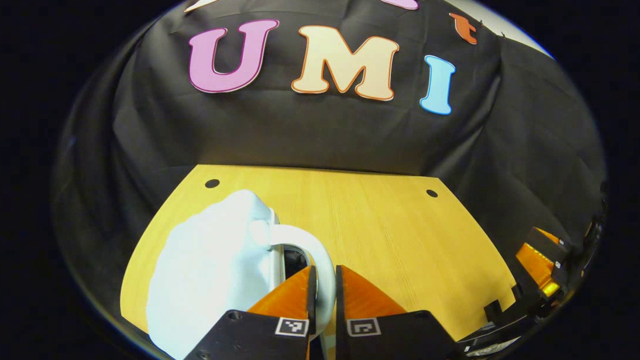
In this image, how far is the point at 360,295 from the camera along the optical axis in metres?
0.089

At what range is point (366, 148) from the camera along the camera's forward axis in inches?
27.17

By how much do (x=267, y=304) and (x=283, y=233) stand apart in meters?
0.084

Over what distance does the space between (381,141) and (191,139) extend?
2.393 feet

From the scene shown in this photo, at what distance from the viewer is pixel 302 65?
1.540 feet

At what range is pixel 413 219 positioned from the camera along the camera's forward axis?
516 millimetres

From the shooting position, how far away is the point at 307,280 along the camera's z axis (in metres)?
0.110

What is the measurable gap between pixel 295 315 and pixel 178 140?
78.4 cm

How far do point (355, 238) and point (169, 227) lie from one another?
507 mm

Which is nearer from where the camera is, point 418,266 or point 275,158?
point 418,266

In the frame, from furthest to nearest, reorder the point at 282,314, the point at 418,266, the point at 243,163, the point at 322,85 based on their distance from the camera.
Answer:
the point at 243,163 → the point at 322,85 → the point at 418,266 → the point at 282,314

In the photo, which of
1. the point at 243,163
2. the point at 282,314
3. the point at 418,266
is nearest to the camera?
the point at 282,314

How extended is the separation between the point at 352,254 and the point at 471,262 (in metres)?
0.371

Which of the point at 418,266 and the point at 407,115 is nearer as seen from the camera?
the point at 418,266

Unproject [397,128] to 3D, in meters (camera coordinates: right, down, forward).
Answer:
(0.287, -0.224, 0.636)

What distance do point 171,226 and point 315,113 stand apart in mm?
588

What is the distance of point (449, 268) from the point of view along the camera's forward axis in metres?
0.345

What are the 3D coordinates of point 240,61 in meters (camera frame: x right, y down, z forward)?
(-0.246, -0.418, 0.426)

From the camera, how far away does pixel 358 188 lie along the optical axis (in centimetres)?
63.9

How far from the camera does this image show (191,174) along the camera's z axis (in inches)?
24.05

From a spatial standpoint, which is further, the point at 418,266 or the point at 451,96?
the point at 451,96

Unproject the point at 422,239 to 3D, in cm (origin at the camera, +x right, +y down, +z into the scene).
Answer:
(28.6, 18.6, 44.1)

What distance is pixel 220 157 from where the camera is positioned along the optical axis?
65.4 cm
